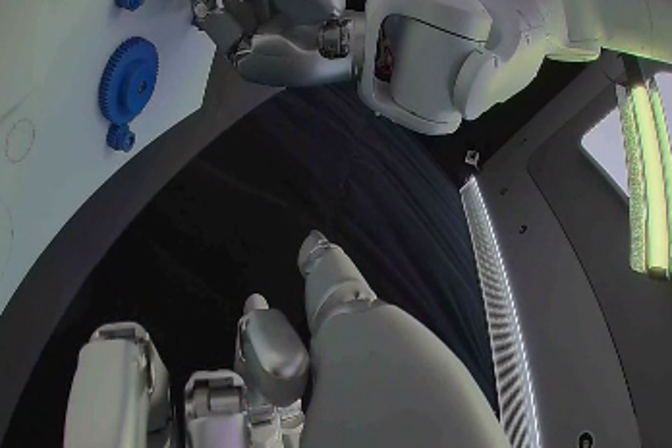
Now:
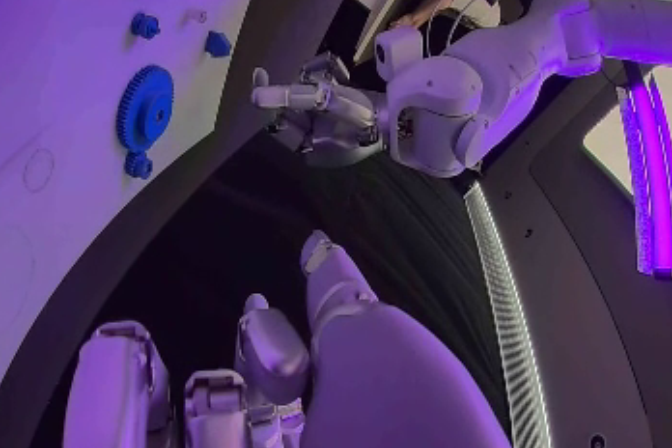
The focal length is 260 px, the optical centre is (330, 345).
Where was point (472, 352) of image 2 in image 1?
[462, 343]
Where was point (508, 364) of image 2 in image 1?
[499, 357]
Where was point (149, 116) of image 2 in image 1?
[132, 88]
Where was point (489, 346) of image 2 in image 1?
[480, 339]
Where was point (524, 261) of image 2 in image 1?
[517, 257]
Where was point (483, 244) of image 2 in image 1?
[477, 238]
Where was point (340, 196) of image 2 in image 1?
[334, 182]
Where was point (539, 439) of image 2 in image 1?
[528, 434]
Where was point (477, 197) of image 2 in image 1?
[473, 192]
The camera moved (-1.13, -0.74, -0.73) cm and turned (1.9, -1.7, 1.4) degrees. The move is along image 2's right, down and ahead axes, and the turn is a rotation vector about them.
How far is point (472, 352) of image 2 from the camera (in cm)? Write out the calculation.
Match in image 1: (462, 343)
Lens distortion: too large to triangulate
Depth by eye: about 136.7 cm
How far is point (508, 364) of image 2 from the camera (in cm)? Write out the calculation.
Match in image 1: (499, 357)
Lens distortion: too large to triangulate
Depth by eye: about 152.2 cm
